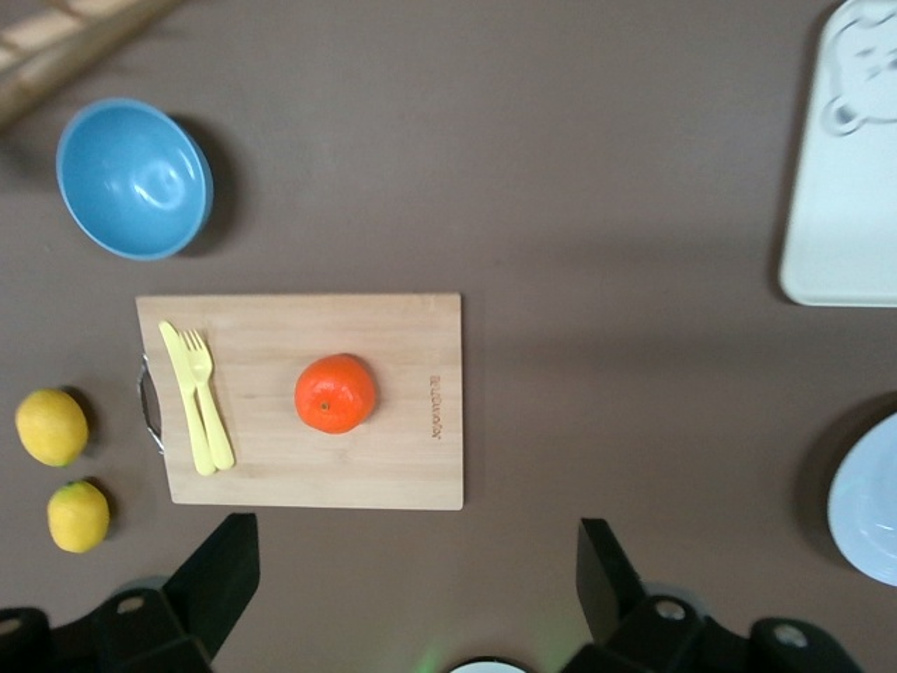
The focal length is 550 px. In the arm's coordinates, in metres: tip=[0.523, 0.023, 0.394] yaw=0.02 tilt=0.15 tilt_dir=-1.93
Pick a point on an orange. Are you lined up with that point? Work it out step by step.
Orange: at (334, 396)
Going straight down, the gripper lands at: (464, 315)
Offset right in the image ≈ -0.120 m
Offset up in the image ≈ -0.064 m
Image right, in the arm's axes = (cos(yaw), sin(yaw)) = (cos(0.02), sin(0.02)) = (1.000, 0.020)
Image up, in the arm's axes = (-sin(yaw), cos(yaw)) = (-0.020, 1.000)
Move = offset right × image right + offset up × image up = -0.120 × (1.000, 0.020) + (-0.064) × (-0.020, 1.000) = (-0.119, -0.066) m
Target = tip + move = (0.523, 0.023) + (-0.119, -0.066) = (0.404, -0.043) m
Length of the move = √((-0.119)² + (-0.066)²) = 0.136 m
Lined up (within 0.02 m)? 0.136 ≥ 0.02, so no
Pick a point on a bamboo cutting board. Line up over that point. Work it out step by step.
Bamboo cutting board: at (400, 461)
Going straight down, the gripper lands at: (464, 315)
Offset right in the image ≈ -0.071 m
Offset up in the image ≈ -0.159 m
Image right, in the arm's axes = (cos(yaw), sin(yaw)) = (cos(0.02), sin(0.02)) = (1.000, 0.020)
Image up, in the arm's axes = (-sin(yaw), cos(yaw)) = (-0.020, 1.000)
Move = offset right × image right + offset up × image up = -0.071 × (1.000, 0.020) + (-0.159) × (-0.020, 1.000) = (-0.068, -0.160) m
Target = tip + move = (0.523, 0.023) + (-0.068, -0.160) = (0.455, -0.137) m
Length of the move = √((-0.068)² + (-0.160)²) = 0.174 m
Lined up before moving (within 0.02 m)? 0.174 ≥ 0.02, so no
